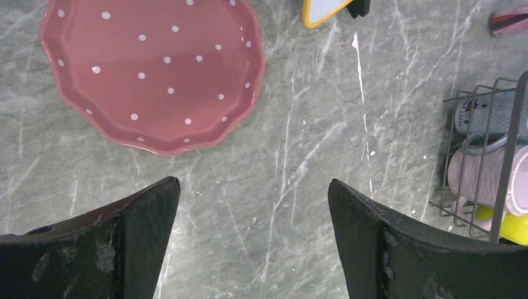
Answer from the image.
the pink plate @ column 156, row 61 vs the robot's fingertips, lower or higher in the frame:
higher
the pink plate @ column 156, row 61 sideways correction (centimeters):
left: 10
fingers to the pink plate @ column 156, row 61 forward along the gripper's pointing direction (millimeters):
152
